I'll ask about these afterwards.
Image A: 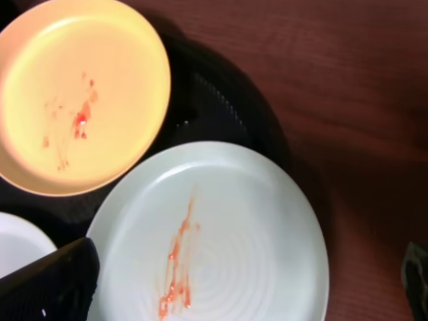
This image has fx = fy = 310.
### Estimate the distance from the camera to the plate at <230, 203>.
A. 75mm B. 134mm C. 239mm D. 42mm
C. 239mm

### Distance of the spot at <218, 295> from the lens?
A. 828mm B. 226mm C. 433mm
B. 226mm

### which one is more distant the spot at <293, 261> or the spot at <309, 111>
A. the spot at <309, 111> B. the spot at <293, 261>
A. the spot at <309, 111>

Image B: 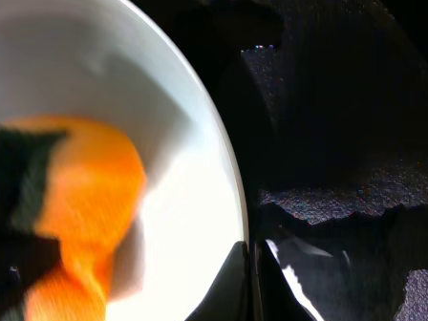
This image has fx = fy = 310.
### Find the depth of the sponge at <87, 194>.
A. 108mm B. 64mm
A. 108mm

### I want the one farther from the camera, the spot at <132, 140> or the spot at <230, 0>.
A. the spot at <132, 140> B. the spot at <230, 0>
A. the spot at <132, 140>

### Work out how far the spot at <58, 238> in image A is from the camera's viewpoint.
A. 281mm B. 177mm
A. 281mm

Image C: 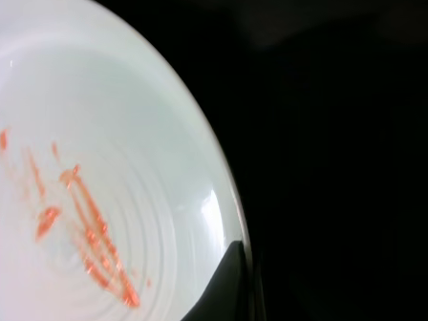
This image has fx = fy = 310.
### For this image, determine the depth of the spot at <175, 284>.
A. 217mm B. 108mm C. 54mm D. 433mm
B. 108mm

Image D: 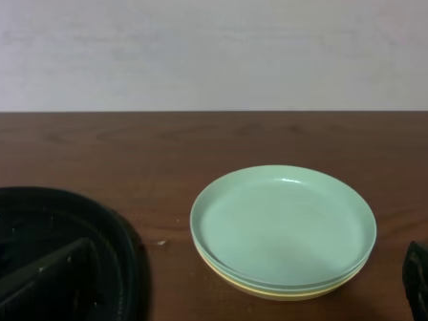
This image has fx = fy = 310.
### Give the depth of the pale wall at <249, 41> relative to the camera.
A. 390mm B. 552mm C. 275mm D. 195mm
B. 552mm

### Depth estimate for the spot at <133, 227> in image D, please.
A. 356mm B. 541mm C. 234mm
A. 356mm

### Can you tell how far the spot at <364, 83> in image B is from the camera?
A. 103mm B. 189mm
A. 103mm

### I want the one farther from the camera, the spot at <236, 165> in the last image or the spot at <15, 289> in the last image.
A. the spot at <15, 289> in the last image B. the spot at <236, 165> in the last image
B. the spot at <236, 165> in the last image

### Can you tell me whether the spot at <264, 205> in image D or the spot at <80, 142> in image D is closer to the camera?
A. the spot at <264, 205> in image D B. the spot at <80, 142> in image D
A. the spot at <264, 205> in image D

